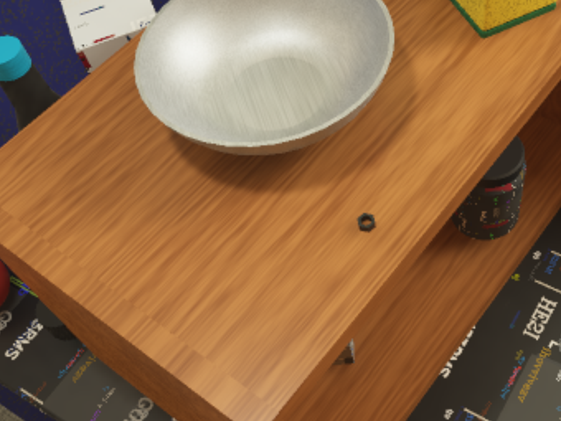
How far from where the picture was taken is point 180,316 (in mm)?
423

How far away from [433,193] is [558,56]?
0.454 ft

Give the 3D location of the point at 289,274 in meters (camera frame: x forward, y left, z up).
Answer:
(0.426, -0.005, -0.036)

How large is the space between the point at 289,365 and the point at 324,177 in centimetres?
12.4

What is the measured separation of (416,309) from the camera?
2.106ft

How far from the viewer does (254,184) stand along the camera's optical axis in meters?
0.467

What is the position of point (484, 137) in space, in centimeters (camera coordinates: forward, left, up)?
(45.6, -12.6, 4.5)

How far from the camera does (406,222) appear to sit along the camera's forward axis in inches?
16.98

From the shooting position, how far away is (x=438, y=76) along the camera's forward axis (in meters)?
0.492

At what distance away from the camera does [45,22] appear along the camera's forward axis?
1.011 metres

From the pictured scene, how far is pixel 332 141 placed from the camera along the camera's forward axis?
0.476 meters

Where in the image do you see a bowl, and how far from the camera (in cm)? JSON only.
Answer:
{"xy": [264, 56], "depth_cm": 52.3}

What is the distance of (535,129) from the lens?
73.0cm
